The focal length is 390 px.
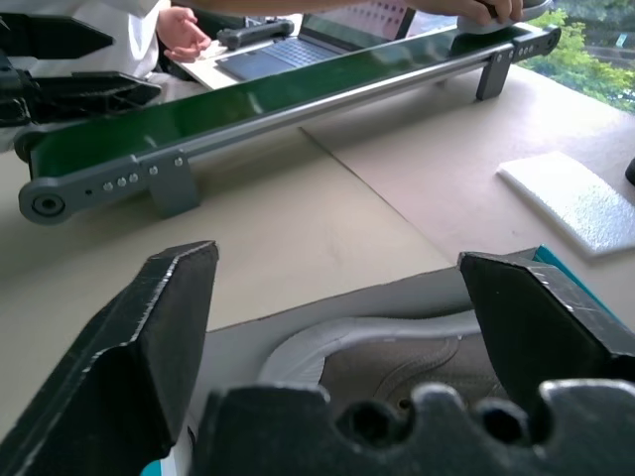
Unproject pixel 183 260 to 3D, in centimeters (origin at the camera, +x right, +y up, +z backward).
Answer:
(-2.6, -0.5, -7.8)

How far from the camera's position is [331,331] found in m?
0.194

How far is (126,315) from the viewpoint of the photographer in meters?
0.063

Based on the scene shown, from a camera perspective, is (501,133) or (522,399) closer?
(522,399)

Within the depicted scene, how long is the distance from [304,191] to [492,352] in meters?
0.314

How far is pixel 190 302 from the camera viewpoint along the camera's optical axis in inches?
3.12

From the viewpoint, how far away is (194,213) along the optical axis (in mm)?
361

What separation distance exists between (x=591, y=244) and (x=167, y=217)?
1.194ft

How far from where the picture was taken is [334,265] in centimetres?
31.1

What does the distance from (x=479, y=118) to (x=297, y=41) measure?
54.0cm

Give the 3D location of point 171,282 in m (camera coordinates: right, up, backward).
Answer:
(-0.026, -0.008, -0.071)

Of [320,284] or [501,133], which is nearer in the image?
[320,284]

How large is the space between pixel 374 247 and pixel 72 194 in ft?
0.777

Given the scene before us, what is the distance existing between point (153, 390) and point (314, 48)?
0.839 metres

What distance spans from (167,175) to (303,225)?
0.122 m

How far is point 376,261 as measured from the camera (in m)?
0.317

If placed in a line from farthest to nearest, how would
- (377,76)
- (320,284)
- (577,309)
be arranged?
(377,76) → (320,284) → (577,309)

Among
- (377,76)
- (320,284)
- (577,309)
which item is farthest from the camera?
(377,76)

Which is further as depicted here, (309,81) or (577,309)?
(309,81)

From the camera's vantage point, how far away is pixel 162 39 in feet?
2.424

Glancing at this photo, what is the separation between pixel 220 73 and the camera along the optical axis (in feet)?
2.539

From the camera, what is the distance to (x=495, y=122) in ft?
1.578

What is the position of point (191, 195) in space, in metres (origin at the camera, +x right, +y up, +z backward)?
(-0.109, 0.036, -0.354)
